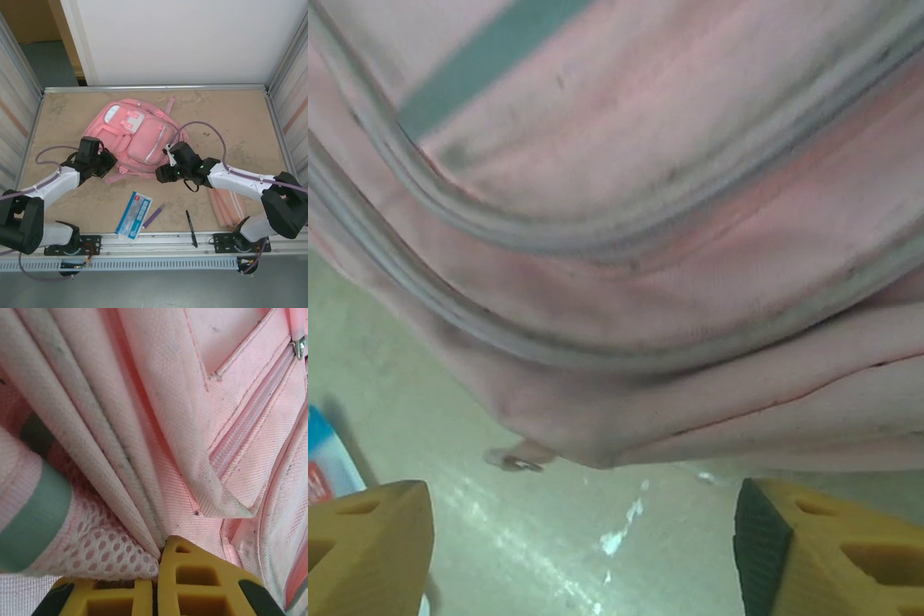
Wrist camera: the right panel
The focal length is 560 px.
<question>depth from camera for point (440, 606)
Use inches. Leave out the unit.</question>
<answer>7.0</answer>
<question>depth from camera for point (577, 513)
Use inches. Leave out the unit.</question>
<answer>6.7</answer>
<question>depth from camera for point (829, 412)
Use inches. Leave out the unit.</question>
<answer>4.4</answer>
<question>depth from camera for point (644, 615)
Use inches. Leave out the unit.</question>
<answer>6.3</answer>
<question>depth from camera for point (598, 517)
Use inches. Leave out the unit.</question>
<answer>6.6</answer>
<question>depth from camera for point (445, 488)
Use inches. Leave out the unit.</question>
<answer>7.2</answer>
